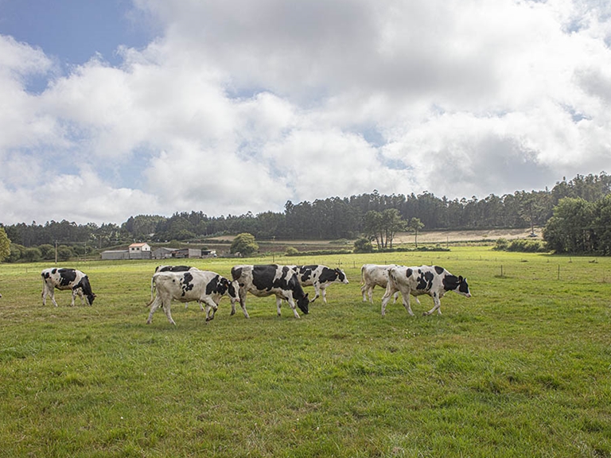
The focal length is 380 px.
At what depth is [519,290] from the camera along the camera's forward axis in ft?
71.6

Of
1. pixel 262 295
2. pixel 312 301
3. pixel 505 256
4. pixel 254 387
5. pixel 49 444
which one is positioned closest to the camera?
pixel 49 444

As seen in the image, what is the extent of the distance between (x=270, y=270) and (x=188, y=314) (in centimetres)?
392

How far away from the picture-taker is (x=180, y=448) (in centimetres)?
494

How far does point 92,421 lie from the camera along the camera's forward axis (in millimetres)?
5673

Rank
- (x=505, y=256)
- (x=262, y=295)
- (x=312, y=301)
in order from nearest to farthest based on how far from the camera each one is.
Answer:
(x=262, y=295) → (x=312, y=301) → (x=505, y=256)

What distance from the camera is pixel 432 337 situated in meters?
10.9

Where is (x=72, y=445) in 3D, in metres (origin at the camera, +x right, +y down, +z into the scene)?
(-3.10, 2.89, 5.00)

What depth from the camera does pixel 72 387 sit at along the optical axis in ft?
23.0

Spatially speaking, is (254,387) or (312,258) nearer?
(254,387)

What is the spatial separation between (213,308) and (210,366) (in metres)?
5.65

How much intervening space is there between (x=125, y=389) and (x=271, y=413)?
2943 millimetres

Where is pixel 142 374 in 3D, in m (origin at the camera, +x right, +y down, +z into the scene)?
(-3.31, 2.96, 7.65)

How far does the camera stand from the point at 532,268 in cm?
3962

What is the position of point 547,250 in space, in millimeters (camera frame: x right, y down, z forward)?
(49376, 4578, 79523)

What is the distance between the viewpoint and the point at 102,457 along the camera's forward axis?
474cm

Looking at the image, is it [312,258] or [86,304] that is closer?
[86,304]

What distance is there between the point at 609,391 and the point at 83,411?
8.94 meters

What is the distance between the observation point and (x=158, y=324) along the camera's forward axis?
13.3m

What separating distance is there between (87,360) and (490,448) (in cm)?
821

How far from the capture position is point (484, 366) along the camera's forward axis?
8.11m

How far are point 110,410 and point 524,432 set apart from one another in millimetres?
6200
